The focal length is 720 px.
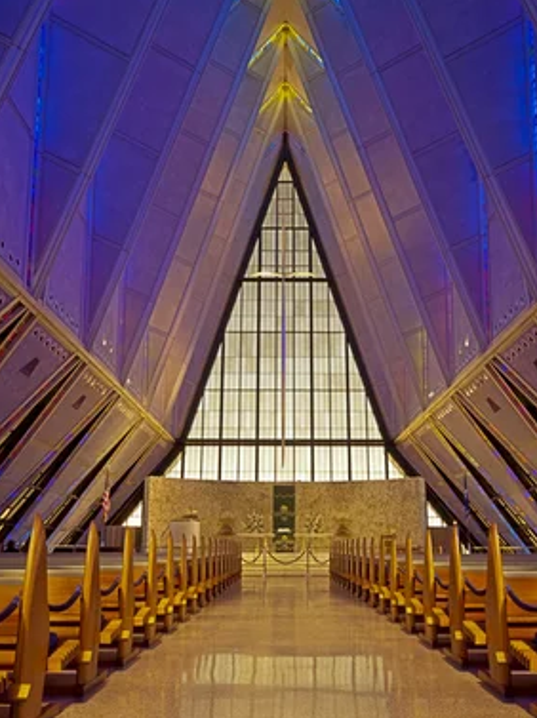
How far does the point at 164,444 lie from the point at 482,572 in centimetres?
2124

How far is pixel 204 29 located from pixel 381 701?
1235 centimetres

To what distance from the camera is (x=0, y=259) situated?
384 inches

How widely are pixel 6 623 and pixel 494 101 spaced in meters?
10.3

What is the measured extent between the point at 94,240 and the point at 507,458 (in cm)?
1054

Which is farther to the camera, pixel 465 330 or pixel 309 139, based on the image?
pixel 309 139

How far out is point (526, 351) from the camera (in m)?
12.2

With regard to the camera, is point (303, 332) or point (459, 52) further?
point (303, 332)

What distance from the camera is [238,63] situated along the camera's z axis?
646 inches

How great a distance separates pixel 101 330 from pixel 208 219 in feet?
21.7

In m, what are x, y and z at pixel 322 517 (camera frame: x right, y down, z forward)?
(1.95, 5.68, 25.32)

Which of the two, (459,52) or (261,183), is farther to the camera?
(261,183)

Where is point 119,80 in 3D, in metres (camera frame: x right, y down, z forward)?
(-2.30, -4.26, 11.41)

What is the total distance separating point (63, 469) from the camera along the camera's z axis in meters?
17.6

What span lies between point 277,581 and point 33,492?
249 inches

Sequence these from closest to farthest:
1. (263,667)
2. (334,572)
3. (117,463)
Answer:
1. (263,667)
2. (334,572)
3. (117,463)

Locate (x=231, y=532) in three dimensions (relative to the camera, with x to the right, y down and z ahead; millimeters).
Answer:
(-1296, 6084, 24729)

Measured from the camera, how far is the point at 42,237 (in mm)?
11094

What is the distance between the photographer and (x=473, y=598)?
706 cm

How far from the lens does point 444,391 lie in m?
17.1

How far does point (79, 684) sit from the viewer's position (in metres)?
4.45

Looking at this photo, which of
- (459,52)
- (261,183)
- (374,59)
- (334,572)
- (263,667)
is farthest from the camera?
(261,183)

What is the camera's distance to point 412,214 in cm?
1551
